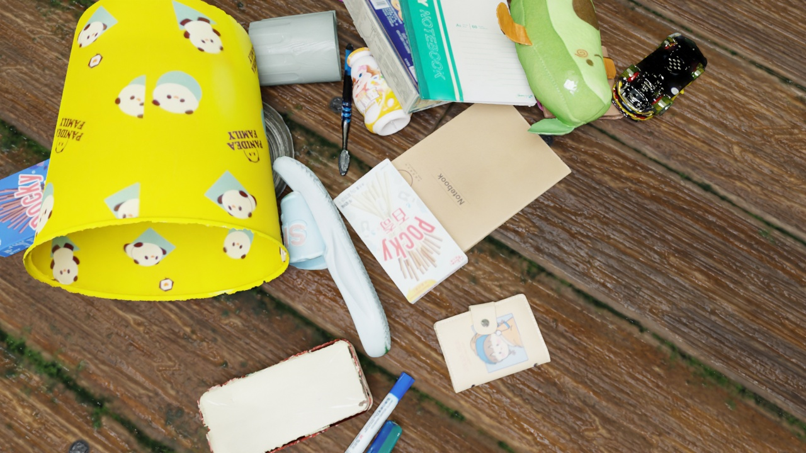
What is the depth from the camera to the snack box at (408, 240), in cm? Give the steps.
Edge pixels: (360, 178), (440, 282)
True span across the line of sight ~ 15.6 cm
Apparent span = sqrt((440 - 360)**2 + (282 - 178)**2) = 131 px
Focal length ~ 580 px
Distance from the camera = focal length * true span / apparent span = 580 * 15.6 / 131 = 69.1 cm
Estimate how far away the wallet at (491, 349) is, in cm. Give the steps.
Edge pixels: (443, 356), (537, 324)
True span across the line of sight ~ 11.4 cm
Apparent span = sqrt((537 - 443)**2 + (356 - 324)**2) = 99 px
Distance from the camera = focal length * true span / apparent span = 580 * 11.4 / 99 = 66.8 cm
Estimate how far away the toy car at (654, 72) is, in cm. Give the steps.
Edge pixels: (619, 110), (698, 47)
True span across the line of sight ~ 12.9 cm
Apparent span = sqrt((698 - 619)**2 + (110 - 47)**2) = 101 px
Distance from the camera = focal length * true span / apparent span = 580 * 12.9 / 101 = 74.1 cm
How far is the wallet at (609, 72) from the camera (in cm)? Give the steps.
Edge pixels: (538, 107), (617, 108)
True span across the line of sight ~ 10.0 cm
Apparent span = sqrt((617 - 538)**2 + (108 - 107)**2) = 79 px
Distance from the camera = focal length * true span / apparent span = 580 * 10.0 / 79 = 73.4 cm
